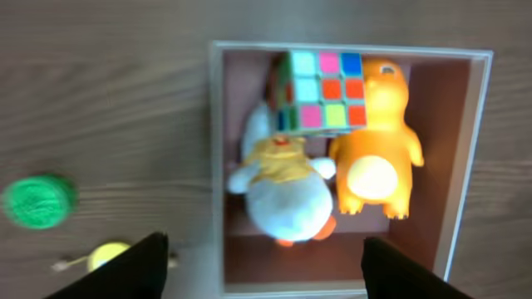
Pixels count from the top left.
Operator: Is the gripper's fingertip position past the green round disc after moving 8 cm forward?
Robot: No.
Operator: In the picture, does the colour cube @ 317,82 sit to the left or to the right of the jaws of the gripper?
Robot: Right.
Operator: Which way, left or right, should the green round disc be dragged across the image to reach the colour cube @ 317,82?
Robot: Right.
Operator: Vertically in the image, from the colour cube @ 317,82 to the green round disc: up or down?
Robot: Down.
